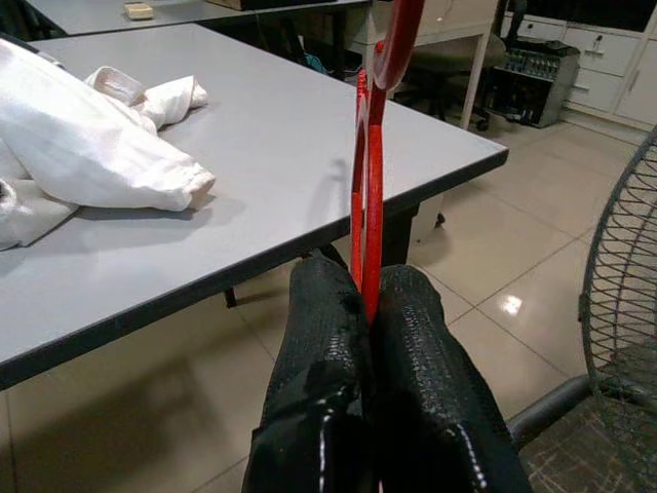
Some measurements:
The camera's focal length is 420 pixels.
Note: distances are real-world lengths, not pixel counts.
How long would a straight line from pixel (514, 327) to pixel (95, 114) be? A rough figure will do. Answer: about 42 in
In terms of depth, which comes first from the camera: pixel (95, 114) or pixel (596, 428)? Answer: pixel (95, 114)
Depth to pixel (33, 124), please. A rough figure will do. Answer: about 10 in
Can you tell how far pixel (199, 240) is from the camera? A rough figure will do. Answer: about 10 in
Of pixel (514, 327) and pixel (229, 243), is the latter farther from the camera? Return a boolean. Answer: false
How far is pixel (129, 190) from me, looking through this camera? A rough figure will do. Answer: about 10 in
